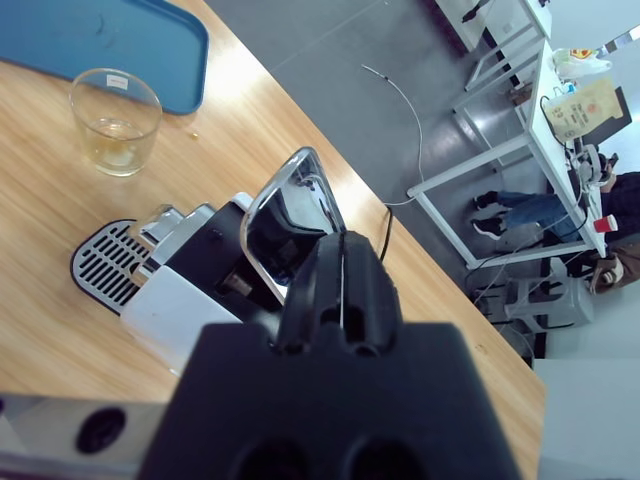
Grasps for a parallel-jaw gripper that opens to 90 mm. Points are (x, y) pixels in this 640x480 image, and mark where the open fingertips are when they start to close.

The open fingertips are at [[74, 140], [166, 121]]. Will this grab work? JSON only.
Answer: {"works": true}

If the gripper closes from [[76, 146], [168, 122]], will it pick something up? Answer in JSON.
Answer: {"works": true}

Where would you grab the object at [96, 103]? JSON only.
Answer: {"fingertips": [[57, 108], [168, 132]]}

